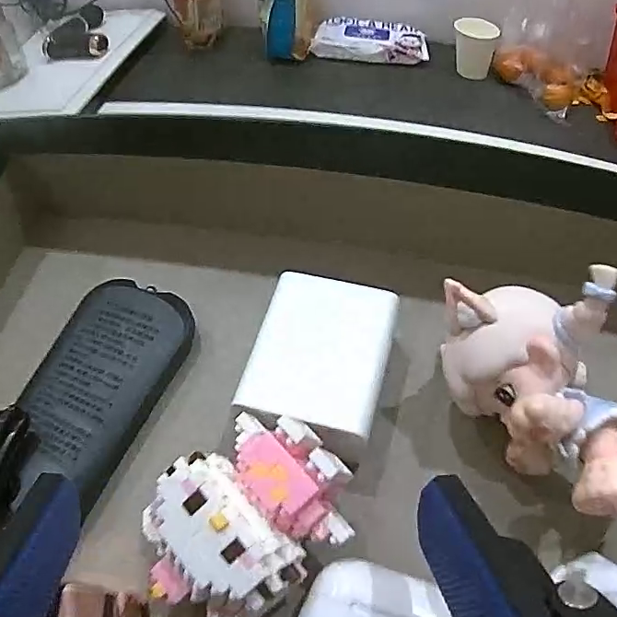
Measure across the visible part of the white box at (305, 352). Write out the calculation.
Physical size ≈ 3.9 cm
Endpoints: (257, 334), (383, 381)
Apparent size = sqrt((383 - 257)^2 + (381 - 334)^2) = 134 px
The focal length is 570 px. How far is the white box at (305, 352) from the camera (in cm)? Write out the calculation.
Distance from the camera = focal length * physical size / apparent size = 570 * 3.9 / 134 = 16.6 cm
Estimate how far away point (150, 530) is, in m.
0.150
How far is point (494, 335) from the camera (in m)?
0.138
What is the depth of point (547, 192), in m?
0.163
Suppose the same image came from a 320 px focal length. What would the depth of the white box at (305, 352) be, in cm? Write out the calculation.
Distance from the camera = focal length * physical size / apparent size = 320 * 3.9 / 134 = 9.3 cm
